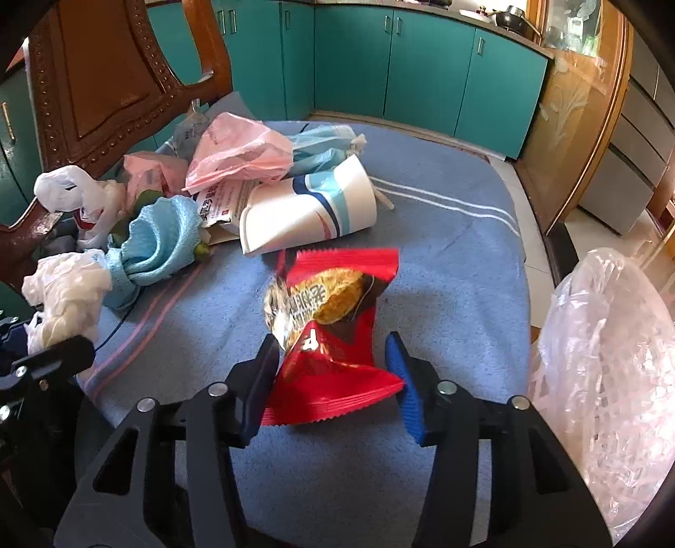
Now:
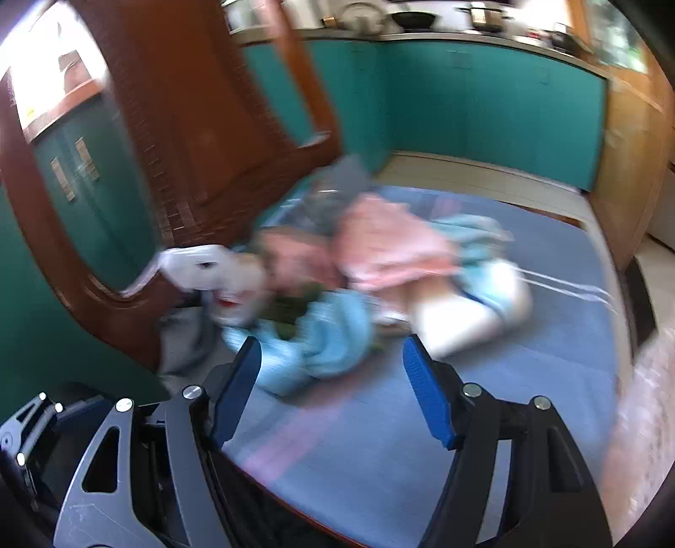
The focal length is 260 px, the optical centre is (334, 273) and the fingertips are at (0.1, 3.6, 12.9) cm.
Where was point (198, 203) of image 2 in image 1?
[77, 137]
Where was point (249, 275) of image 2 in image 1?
[104, 194]
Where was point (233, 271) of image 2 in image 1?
[89, 191]
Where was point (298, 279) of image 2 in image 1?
[140, 192]
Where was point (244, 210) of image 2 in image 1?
[118, 142]
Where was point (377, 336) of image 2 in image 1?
[203, 241]
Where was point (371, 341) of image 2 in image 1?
[192, 244]
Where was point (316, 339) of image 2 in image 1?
[133, 242]
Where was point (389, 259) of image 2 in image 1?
[215, 159]
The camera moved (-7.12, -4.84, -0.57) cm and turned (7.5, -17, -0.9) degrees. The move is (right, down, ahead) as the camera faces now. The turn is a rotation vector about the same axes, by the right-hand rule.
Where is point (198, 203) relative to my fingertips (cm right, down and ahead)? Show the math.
Same point in image 1: (77, 137)
Lens distortion: too large to triangulate
Depth: about 21.2 cm
Right of the camera: about -12.7 cm
Down from the camera: about -6.5 cm
Offset = (right, down, depth) - fingertips = (-12.7, -6.5, 21.2) - (0.1, 3.6, 12.9) = (-12.8, -10.1, 8.3) cm
Between the fingers? no
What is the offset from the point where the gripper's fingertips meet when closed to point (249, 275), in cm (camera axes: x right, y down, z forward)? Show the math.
Same point in image 1: (104, 194)
Lens distortion: too large to triangulate
Depth: about 20.2 cm
Right of the camera: about -6.8 cm
Down from the camera: about 0.2 cm
Offset = (right, down, depth) - fingertips = (-6.8, 0.2, 20.2) - (0.1, 3.6, 12.9) = (-6.9, -3.4, 7.3) cm
Between the fingers? no
